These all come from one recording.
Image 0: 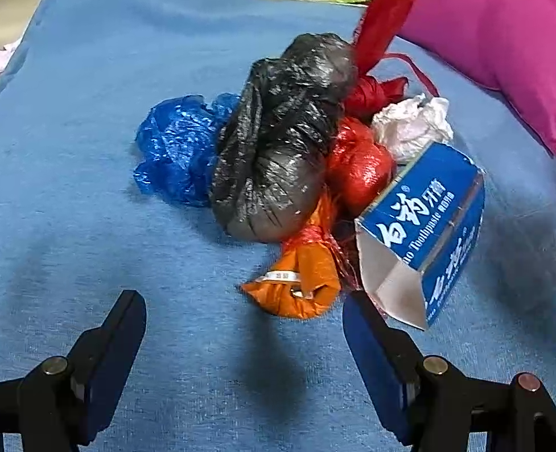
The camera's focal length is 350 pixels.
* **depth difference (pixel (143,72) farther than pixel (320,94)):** 16.7 centimetres.
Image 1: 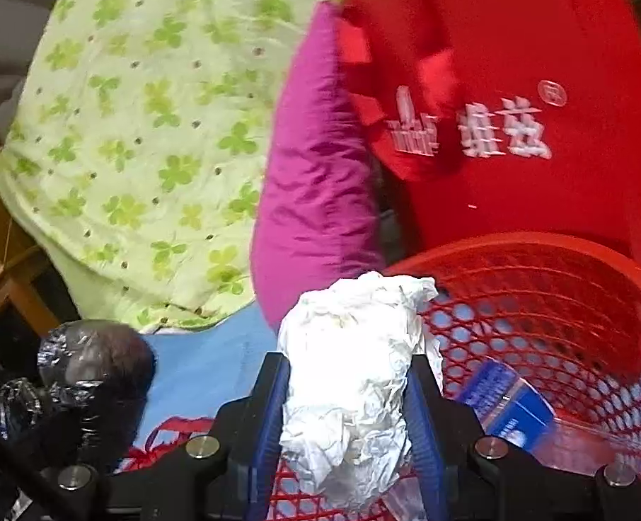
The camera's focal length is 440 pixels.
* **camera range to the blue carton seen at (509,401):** 22.4 centimetres.
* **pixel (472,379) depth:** 27.0 centimetres.
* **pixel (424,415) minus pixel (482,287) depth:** -16.4 centimetres.
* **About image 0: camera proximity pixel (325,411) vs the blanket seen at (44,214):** Pixel (325,411).
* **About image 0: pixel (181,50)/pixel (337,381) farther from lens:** Pixel (181,50).
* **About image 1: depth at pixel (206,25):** 99.6 centimetres.
